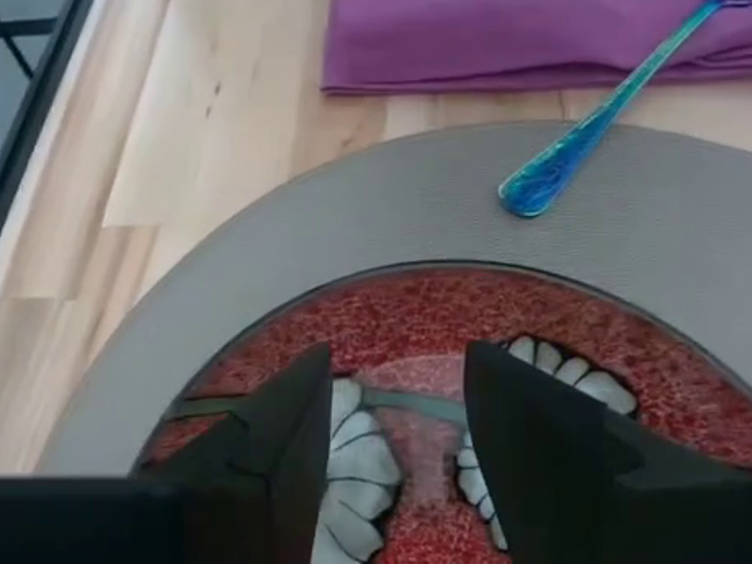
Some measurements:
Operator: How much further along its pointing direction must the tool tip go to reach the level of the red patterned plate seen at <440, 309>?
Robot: 2.8 inches.
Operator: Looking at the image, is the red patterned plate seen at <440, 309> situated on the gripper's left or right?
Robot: Right.
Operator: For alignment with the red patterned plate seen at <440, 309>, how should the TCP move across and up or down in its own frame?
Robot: 0.9 inches right / 0.8 inches down.
